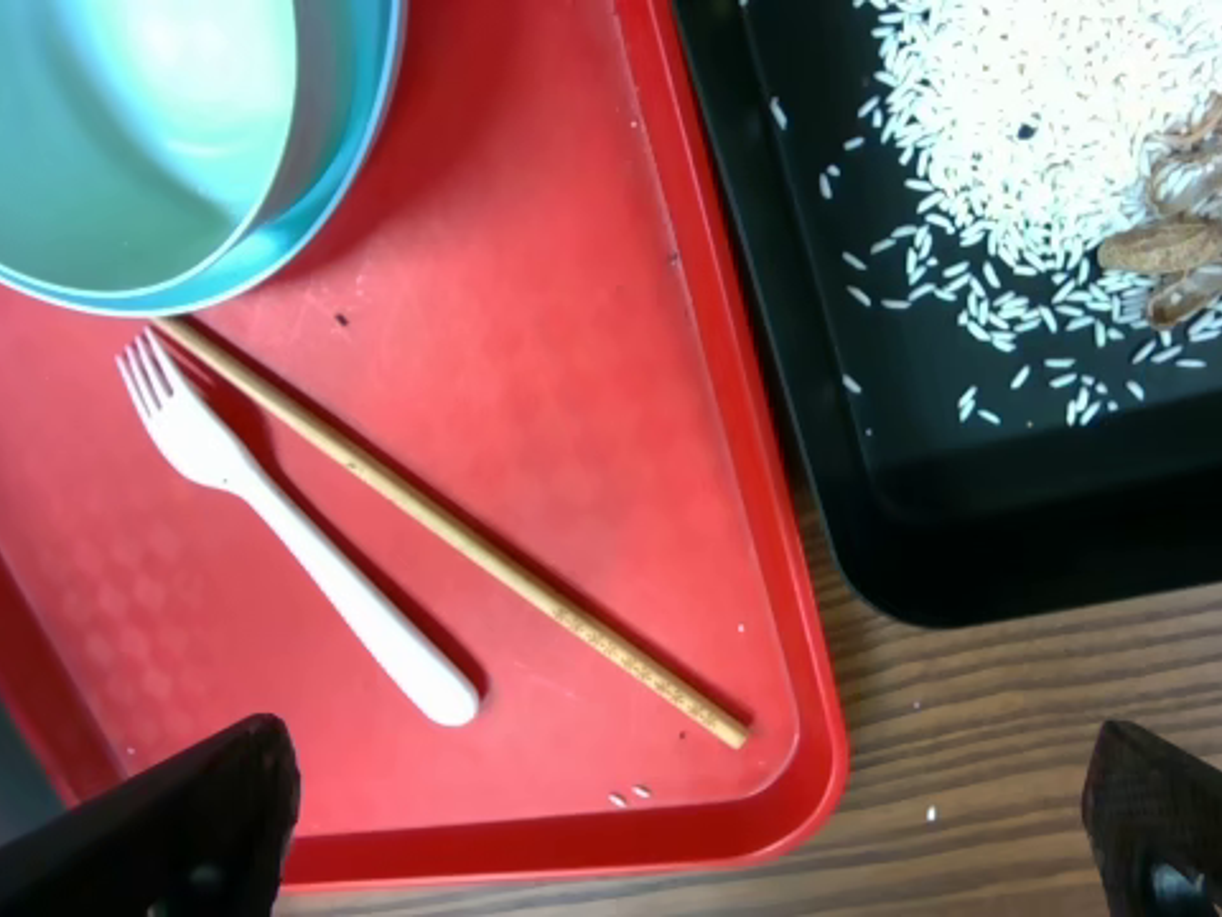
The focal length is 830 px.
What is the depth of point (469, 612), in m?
0.264
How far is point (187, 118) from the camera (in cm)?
21.9
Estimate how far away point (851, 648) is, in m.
0.247
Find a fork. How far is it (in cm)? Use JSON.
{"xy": [192, 434], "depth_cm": 24.8}
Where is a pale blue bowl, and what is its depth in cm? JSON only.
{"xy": [128, 138], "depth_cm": 22.3}
